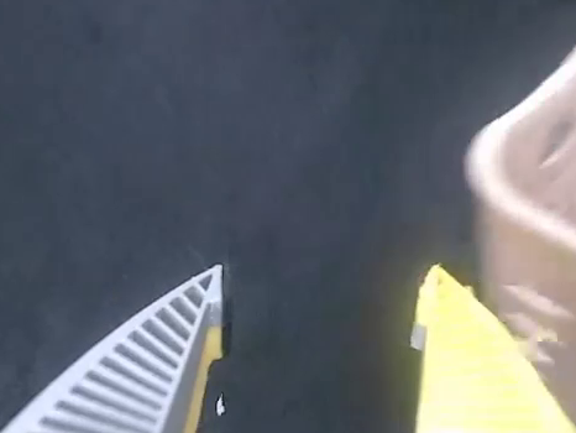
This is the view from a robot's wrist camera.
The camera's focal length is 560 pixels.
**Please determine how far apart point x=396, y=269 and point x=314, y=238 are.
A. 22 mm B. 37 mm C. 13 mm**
B. 37 mm

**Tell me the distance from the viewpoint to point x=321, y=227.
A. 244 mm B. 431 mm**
A. 244 mm

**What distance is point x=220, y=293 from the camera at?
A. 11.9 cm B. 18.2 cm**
A. 11.9 cm

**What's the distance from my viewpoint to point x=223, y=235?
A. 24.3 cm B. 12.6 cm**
A. 24.3 cm

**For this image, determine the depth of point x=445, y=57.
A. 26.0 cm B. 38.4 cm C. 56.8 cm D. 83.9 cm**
A. 26.0 cm

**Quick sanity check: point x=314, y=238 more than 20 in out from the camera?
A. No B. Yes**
A. No

